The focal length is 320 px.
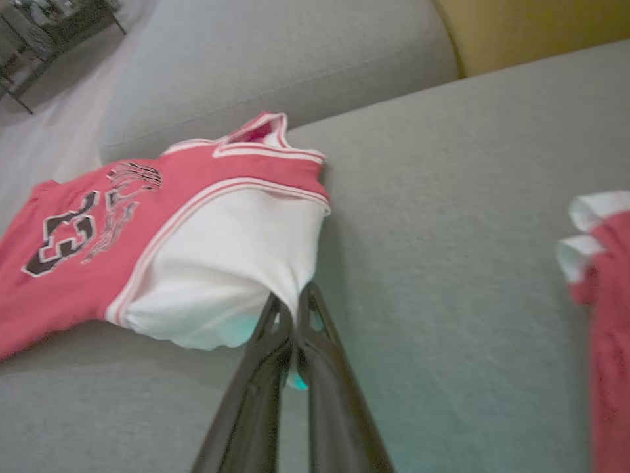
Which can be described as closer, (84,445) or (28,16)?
(84,445)

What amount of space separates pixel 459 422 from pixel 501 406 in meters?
0.021

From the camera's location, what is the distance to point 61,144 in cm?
125.9

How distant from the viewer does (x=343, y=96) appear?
438 millimetres

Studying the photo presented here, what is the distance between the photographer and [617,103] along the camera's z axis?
247 mm

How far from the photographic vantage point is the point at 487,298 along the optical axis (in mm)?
189

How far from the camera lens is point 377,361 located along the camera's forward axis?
0.184 metres

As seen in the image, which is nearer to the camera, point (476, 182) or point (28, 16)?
point (476, 182)

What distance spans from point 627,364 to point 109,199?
368mm

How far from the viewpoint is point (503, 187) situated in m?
0.225

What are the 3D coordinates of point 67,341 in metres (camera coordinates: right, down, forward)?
(-0.196, 0.084, 0.243)

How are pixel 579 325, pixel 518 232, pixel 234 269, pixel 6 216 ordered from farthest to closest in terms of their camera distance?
1. pixel 6 216
2. pixel 518 232
3. pixel 579 325
4. pixel 234 269

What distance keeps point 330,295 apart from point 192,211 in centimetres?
9.9

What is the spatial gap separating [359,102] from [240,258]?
37.0cm

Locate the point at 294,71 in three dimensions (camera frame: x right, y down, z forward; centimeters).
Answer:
(-2.7, -22.2, 43.6)

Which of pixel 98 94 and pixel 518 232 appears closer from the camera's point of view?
pixel 518 232

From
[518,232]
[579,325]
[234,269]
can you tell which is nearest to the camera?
[234,269]

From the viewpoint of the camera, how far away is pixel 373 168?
0.262m

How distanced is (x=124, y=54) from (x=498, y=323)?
2.005m

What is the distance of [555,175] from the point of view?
0.727ft

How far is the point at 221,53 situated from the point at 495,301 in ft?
1.640

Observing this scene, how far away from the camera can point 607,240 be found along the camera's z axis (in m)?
0.144

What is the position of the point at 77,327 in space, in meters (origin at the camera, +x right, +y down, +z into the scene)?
(-0.192, 0.074, 0.248)
